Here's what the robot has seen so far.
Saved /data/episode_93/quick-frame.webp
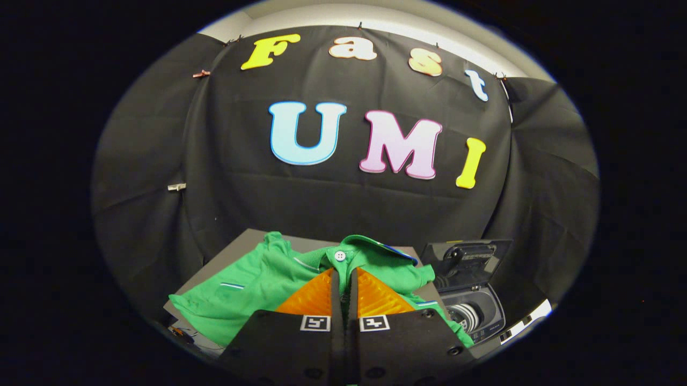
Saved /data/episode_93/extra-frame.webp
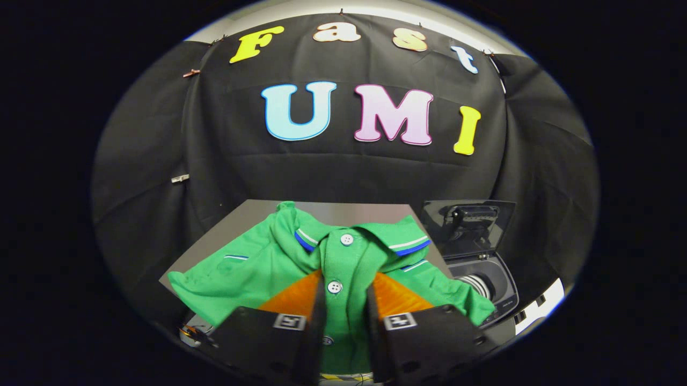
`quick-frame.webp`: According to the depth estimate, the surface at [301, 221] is 79.6 cm from the camera.
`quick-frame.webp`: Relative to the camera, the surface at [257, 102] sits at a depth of 58.5 cm.
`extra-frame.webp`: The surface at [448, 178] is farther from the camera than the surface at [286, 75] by 26.9 cm.
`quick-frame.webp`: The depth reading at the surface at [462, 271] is 41.4 cm.
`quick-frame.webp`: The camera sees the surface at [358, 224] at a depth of 81.5 cm.
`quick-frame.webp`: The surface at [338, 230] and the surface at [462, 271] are 57.8 cm apart.
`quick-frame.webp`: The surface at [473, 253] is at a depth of 38.0 cm.
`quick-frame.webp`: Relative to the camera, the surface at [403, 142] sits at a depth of 69.5 cm.
